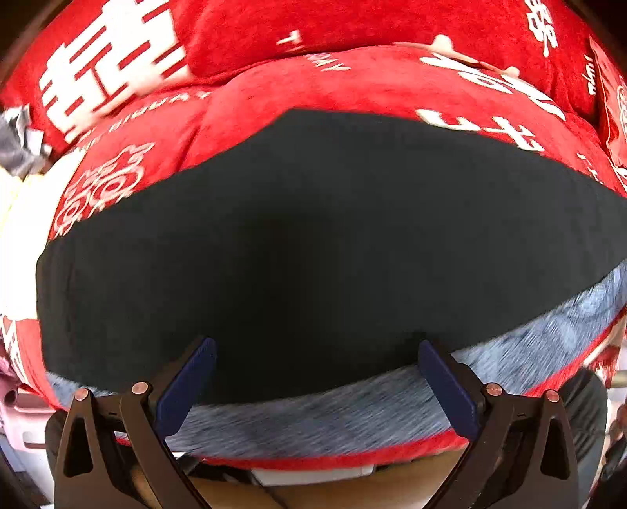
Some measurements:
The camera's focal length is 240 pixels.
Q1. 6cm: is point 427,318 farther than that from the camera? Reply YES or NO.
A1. YES

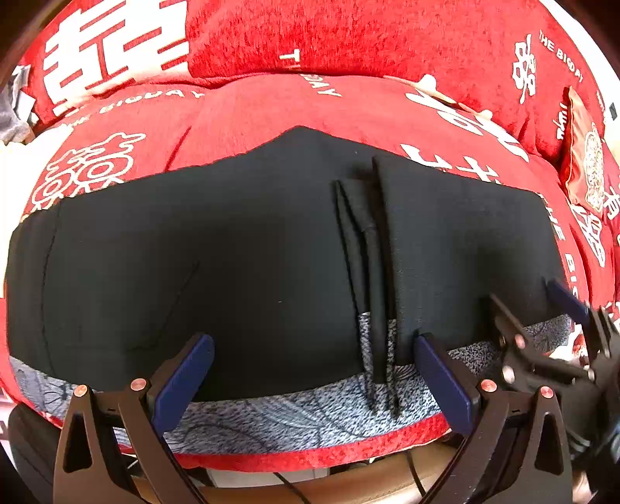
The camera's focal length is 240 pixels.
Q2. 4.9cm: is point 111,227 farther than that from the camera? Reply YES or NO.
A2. YES

